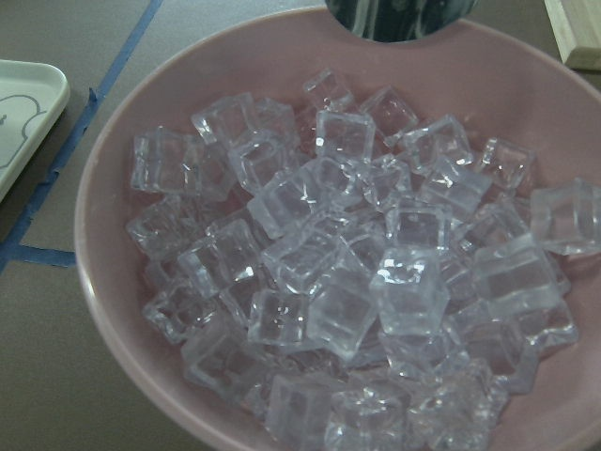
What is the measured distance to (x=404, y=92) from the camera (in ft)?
0.75

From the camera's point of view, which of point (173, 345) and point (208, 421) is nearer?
point (208, 421)

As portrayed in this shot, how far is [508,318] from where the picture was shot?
0.554 feet

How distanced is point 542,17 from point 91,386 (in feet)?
1.41

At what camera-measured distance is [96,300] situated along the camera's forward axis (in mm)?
128

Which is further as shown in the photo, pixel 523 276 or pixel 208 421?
pixel 523 276

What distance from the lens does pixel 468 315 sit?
171 millimetres

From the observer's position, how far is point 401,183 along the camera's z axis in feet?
0.66

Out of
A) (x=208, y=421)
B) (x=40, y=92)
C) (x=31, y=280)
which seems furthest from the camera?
(x=40, y=92)

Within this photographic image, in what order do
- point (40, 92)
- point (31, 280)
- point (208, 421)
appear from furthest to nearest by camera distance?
point (40, 92) → point (31, 280) → point (208, 421)

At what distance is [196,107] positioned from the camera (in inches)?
7.77

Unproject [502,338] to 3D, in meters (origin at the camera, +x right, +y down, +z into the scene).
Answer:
(0.077, 0.042, 0.167)

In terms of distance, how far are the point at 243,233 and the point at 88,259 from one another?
0.203 feet

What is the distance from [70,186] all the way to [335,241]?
188mm

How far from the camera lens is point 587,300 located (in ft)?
0.56

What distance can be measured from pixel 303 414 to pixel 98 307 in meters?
0.08

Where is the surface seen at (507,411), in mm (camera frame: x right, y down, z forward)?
(74, 66, 157)

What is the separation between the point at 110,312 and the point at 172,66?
0.11 metres

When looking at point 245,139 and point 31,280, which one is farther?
point 31,280

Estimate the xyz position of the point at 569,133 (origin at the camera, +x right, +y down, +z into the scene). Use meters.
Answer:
(0.116, -0.041, 0.188)

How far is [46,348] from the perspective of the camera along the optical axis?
0.718 feet

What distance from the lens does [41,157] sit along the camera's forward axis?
0.29 metres

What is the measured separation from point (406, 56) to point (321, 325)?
5.55 inches
